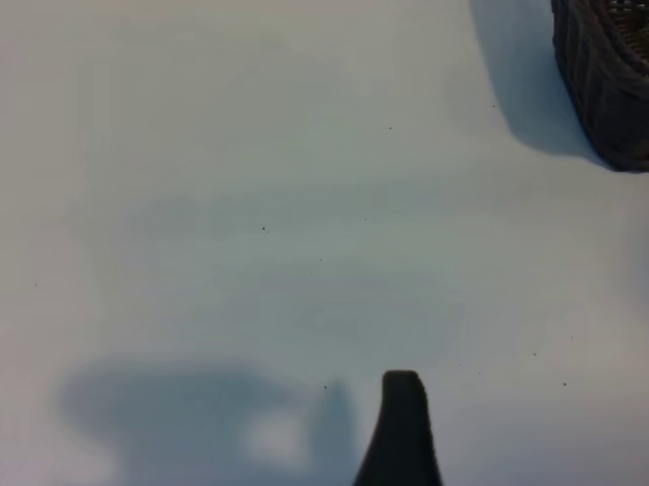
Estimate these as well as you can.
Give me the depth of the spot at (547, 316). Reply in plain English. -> 29.2 cm.
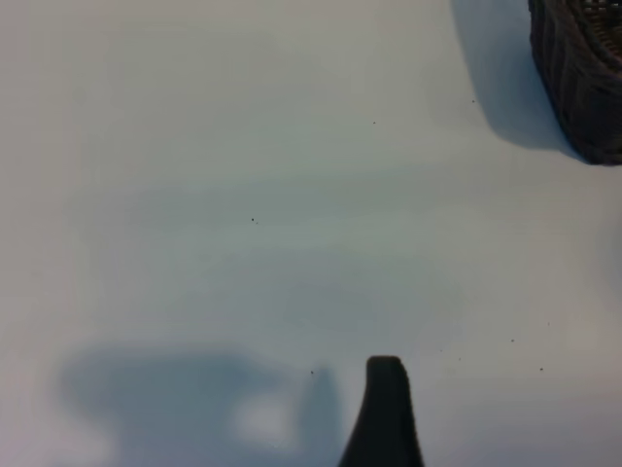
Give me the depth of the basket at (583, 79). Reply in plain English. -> 29.6 cm.
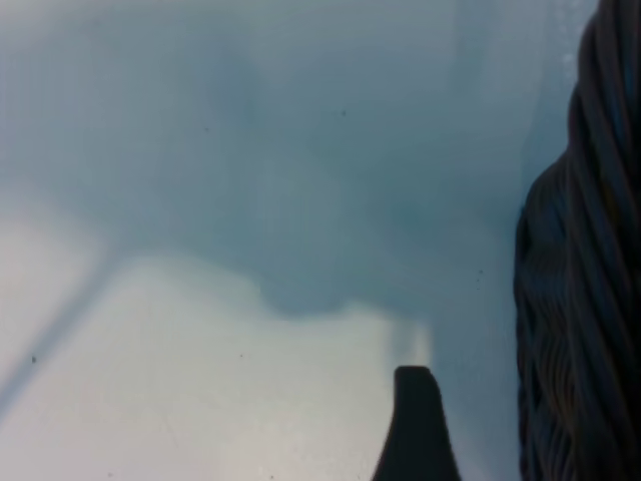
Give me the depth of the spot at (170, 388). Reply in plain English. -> 14.8 cm.
